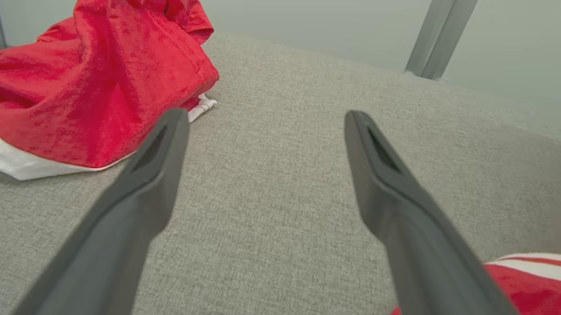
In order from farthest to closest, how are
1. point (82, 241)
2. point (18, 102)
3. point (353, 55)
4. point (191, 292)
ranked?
point (353, 55), point (18, 102), point (191, 292), point (82, 241)

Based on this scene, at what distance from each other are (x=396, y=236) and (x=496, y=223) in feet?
0.79

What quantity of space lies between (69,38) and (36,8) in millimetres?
688

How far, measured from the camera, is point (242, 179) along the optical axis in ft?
0.88

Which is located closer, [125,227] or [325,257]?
[125,227]

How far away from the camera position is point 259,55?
16.81 inches

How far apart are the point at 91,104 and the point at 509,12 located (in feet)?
2.37

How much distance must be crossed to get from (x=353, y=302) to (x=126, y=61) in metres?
0.20

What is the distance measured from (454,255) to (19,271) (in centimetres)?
21.8

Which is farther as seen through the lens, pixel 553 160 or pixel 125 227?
pixel 553 160

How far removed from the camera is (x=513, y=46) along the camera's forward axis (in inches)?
27.81

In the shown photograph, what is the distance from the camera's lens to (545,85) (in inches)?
29.17

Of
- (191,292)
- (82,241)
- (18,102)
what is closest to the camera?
(82,241)

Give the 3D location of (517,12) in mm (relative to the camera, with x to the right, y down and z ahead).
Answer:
(425, -259, 668)

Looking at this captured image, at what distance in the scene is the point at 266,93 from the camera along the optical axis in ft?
1.17

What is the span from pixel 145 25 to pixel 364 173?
10.10 inches

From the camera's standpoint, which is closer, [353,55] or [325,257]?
[325,257]

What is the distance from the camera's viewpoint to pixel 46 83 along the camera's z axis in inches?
9.88

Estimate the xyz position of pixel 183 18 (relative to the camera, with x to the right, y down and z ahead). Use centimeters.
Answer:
(-8.5, -12.2, 31.5)

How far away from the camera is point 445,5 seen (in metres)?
0.68

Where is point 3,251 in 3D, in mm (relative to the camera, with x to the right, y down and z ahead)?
(-153, 53, 205)

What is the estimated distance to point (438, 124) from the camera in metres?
0.36

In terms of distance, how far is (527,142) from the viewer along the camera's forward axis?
1.210 ft
